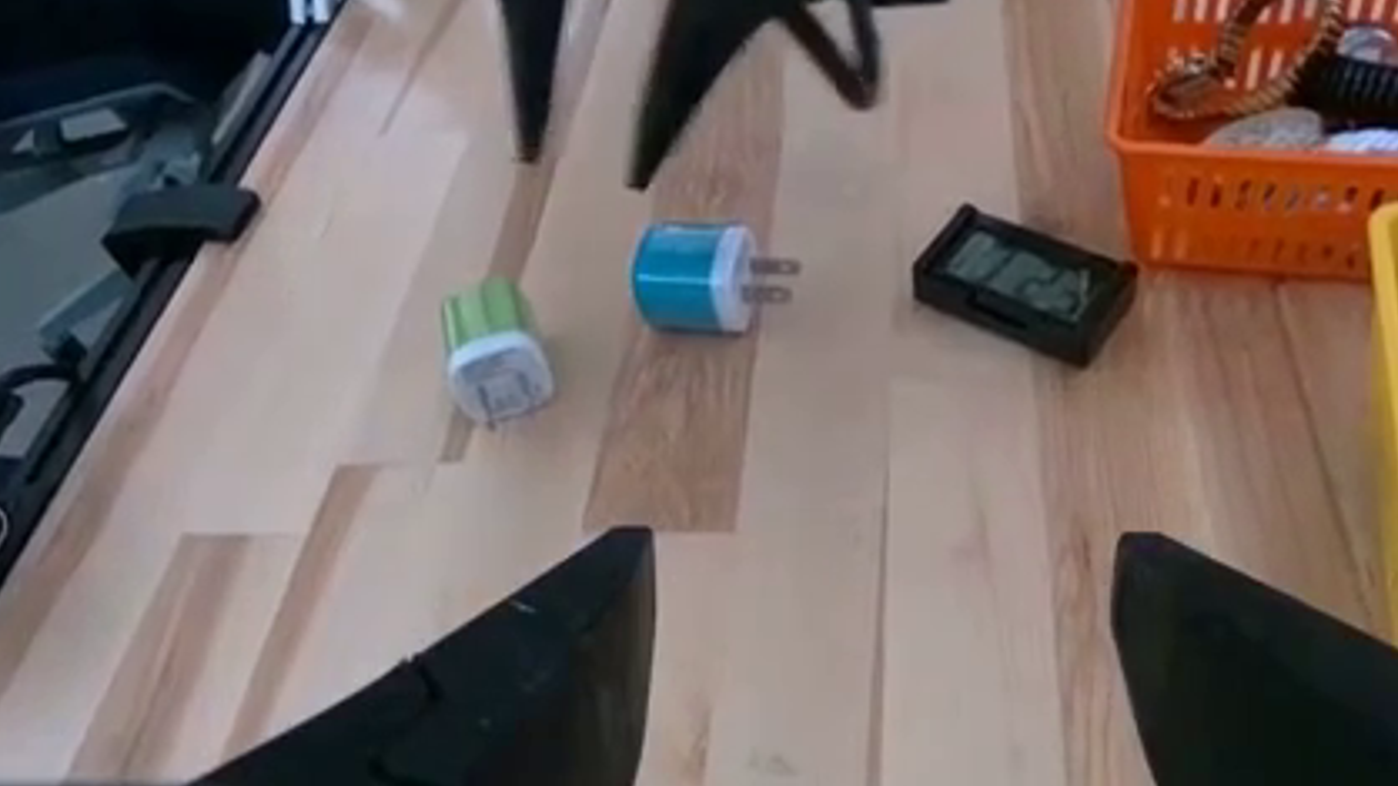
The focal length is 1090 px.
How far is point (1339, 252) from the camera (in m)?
0.32
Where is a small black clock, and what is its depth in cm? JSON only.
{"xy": [1018, 282], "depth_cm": 34.2}
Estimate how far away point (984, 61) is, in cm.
43.7
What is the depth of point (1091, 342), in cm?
32.6
